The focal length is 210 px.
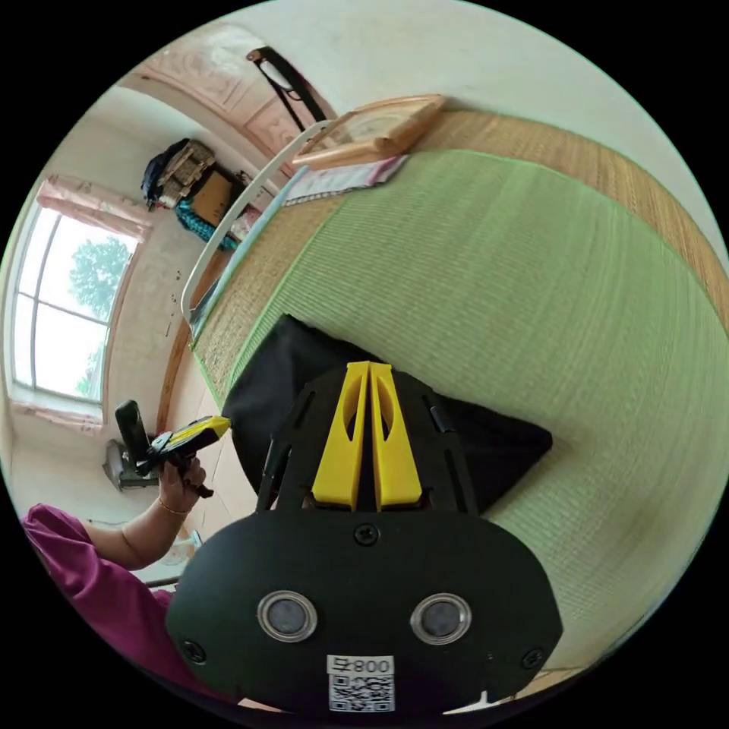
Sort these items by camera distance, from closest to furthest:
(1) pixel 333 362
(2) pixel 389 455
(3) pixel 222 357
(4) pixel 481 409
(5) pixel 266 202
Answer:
1. (2) pixel 389 455
2. (4) pixel 481 409
3. (1) pixel 333 362
4. (3) pixel 222 357
5. (5) pixel 266 202

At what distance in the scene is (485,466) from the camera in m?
0.219

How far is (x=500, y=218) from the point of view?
0.266 m

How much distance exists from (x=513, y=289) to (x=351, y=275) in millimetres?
284

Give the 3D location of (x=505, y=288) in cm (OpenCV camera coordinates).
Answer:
(19.4, -11.7, 25.5)

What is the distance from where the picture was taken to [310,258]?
1.476 ft

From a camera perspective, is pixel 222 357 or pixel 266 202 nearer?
pixel 222 357

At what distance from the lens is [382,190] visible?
1.296 ft

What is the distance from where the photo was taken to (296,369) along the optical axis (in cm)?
32.7

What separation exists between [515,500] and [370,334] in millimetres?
324

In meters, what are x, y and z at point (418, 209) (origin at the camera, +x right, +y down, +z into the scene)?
(0.095, -0.313, 0.343)

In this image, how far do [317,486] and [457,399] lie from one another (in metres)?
0.244

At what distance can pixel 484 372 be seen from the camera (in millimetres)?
256

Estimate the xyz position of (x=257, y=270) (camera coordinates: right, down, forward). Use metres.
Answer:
(-0.339, -0.300, 0.555)

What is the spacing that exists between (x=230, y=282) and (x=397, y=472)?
82.9 centimetres

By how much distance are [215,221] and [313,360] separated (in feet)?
8.334

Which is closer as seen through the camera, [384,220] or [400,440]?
[400,440]

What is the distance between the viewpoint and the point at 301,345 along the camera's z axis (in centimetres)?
33.5

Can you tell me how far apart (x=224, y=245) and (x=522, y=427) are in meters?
2.931

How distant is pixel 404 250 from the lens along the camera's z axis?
0.341 metres

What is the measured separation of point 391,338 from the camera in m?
0.326

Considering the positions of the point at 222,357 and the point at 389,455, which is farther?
the point at 222,357

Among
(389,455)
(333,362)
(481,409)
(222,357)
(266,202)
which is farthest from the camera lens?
(266,202)
